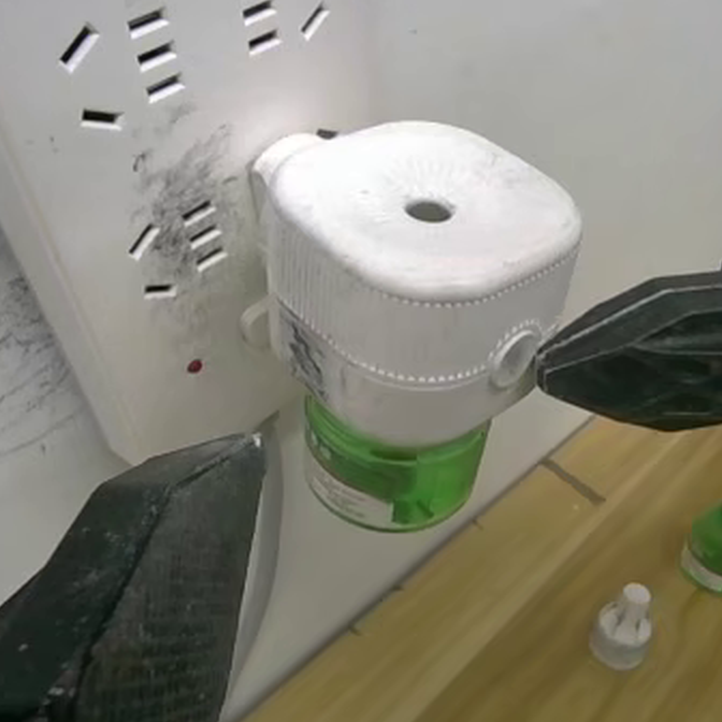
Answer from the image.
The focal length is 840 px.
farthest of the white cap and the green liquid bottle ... the white cap
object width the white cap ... 2.5 cm
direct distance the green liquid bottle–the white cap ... 23.7 cm
